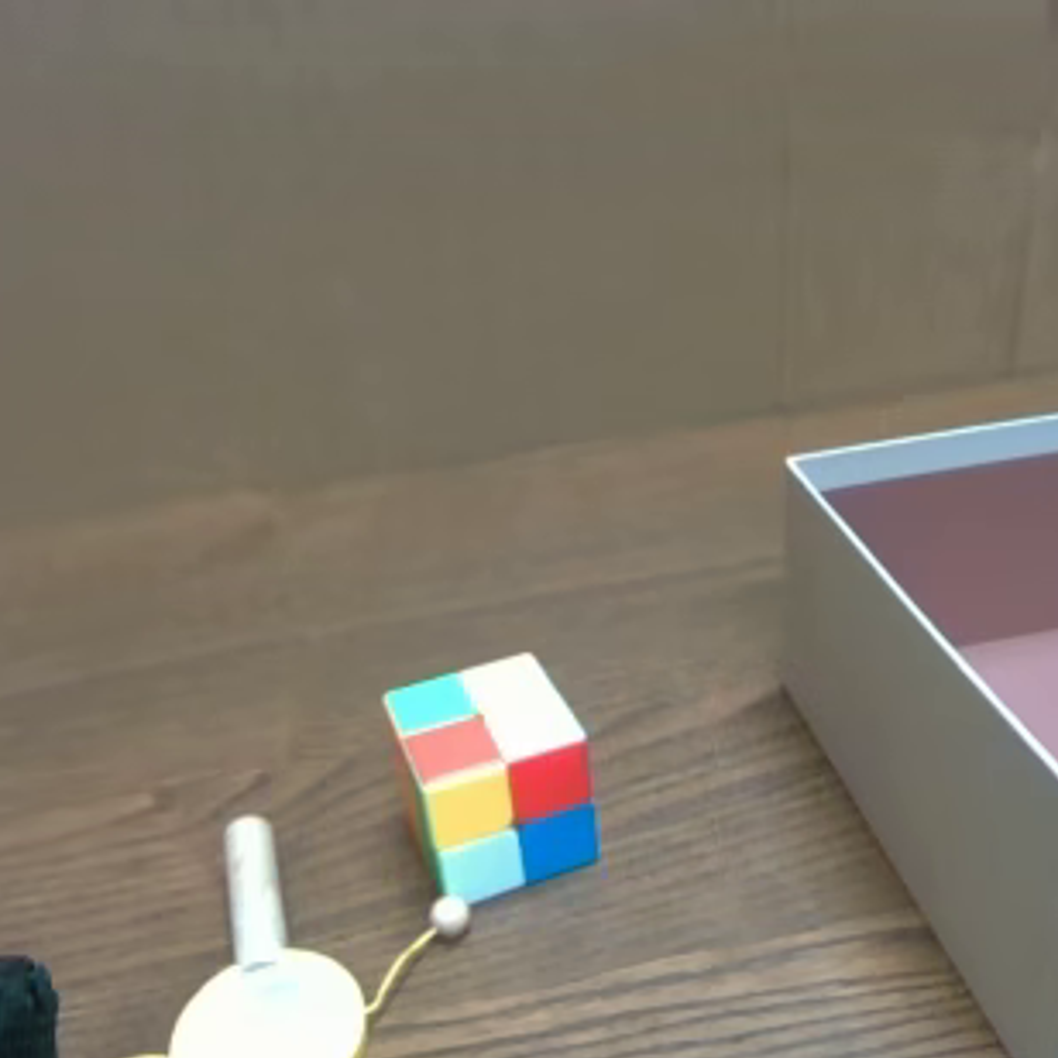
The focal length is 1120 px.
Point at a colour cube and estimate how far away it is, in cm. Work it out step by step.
Location: (489, 736)
Edge pixels: (469, 672), (527, 884)
Size in pixels = √((527 − 469)² + (884 − 672)²) = 220 px
Real size ≈ 6.7 cm
Depth = focal length × real size / size in pixels = 1120 × 6.7 / 220 = 34.1 cm
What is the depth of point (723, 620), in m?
0.460
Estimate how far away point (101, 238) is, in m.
0.519
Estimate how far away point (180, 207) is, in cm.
52.0
